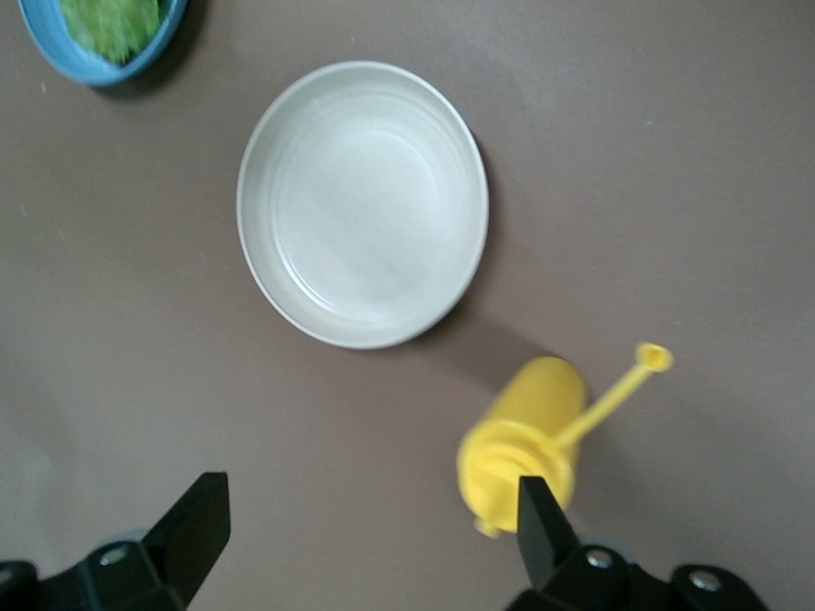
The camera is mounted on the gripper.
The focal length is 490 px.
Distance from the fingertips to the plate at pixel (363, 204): 9.5 inches.
